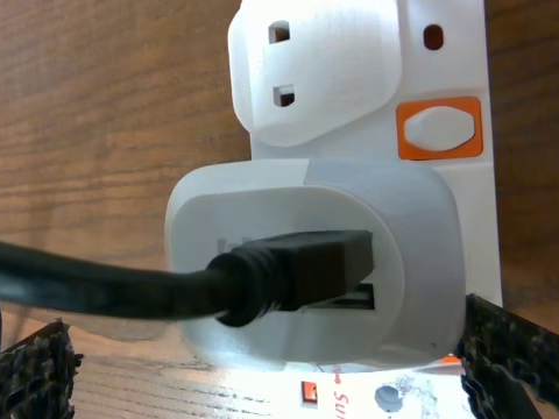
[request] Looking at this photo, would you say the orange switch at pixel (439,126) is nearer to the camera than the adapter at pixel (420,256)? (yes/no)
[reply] No.
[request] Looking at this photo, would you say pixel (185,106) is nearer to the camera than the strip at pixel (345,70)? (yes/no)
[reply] No.
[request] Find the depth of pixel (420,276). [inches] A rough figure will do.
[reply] 3 inches.
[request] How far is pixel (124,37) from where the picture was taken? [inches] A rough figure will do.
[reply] 6 inches.
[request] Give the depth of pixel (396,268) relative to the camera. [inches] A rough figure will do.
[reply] 3 inches.
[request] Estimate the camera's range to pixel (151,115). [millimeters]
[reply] 157 millimeters.
